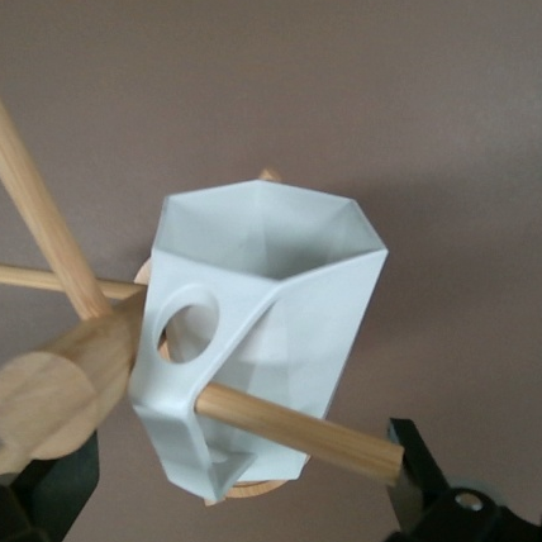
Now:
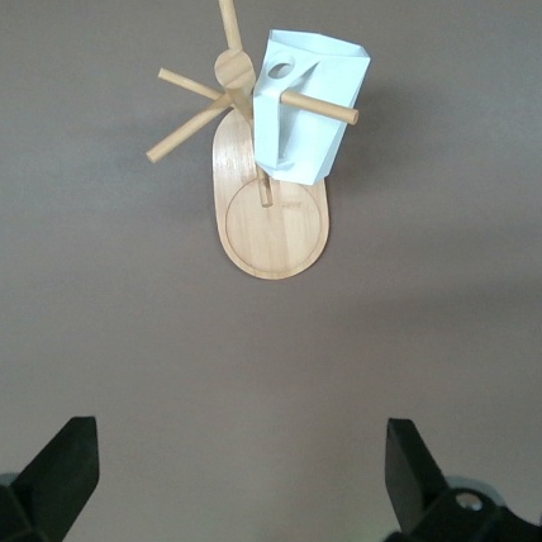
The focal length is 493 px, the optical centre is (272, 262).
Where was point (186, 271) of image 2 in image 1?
[117, 500]
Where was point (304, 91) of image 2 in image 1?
[254, 362]
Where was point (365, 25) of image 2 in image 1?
[329, 106]
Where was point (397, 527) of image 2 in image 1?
on the gripper
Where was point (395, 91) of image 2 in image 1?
[388, 195]
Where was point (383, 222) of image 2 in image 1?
[398, 384]
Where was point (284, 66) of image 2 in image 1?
[199, 305]
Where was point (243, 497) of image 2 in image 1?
out of view
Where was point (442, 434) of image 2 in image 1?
out of view
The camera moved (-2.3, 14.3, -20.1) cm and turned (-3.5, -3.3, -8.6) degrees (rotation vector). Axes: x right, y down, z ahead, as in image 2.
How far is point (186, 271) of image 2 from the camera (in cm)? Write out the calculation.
In image 1: (117, 500)
Lens distortion: small
With the camera's turn undone = (117, 500) rotated by (3.5, 3.3, 8.6) degrees = (121, 438)
Parallax in y = 438 - 271 = 167 px
Pixels from centre = 438 - 262 = 176 px
Depth = (focal length × move down - pixels from centre × move ahead) / parallax = (493 × 14.3 - 176 × (-20.1)) / 167 = (7049.9 - (-3537.6)) / 167 = 10587.5 / 167 = 63.4 cm
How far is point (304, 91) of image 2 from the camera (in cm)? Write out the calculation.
In image 1: (254, 362)
Lens distortion: small
With the camera's turn undone = (254, 362) rotated by (3.5, 3.3, 8.6) degrees = (270, 329)
Parallax in y = 329 - 91 = 238 px
Pixels from centre = 329 - 262 = 67 px
Depth = (focal length × move down - pixels from centre × move ahead) / parallax = (493 × 14.3 - 67 × (-20.1)) / 238 = (7049.9 - (-1346.7)) / 238 = 8396.6 / 238 = 35.3 cm
